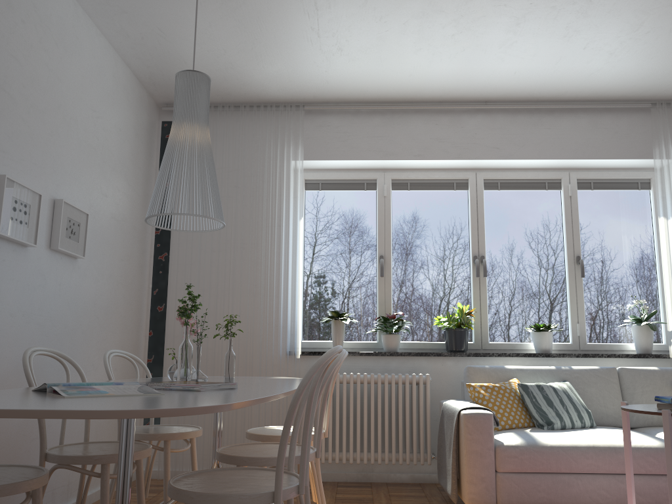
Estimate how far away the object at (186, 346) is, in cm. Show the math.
Edges: (189, 313), (189, 380)
Physical span ≈ 29.8 cm
Span in the image = 380 − 313 = 67 px
Focal length ≈ 580 px
Depth = focal length × physical span ÷ span in the image = 580 × 29.8 ÷ 67 = 258.0 cm
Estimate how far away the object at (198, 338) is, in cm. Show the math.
Edges: (198, 312), (198, 381)
Physical span ≈ 28.1 cm
Span in the image = 381 − 312 = 69 px
Depth = focal length × physical span ÷ span in the image = 580 × 28.1 ÷ 69 = 236.2 cm
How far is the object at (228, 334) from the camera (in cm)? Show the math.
Edges: (236, 314), (224, 381)
Physical span ≈ 29.0 cm
Span in the image = √((236 − 224)² + (381 − 314)²) = 68 px
Depth = focal length × physical span ÷ span in the image = 580 × 29.0 ÷ 68 = 247.4 cm
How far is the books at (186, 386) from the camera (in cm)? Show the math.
Edges: (146, 385), (237, 385)
Physical span ≈ 31.1 cm
Span in the image = 237 − 146 = 91 px
Depth = focal length × physical span ÷ span in the image = 580 × 31.1 ÷ 91 = 198.2 cm
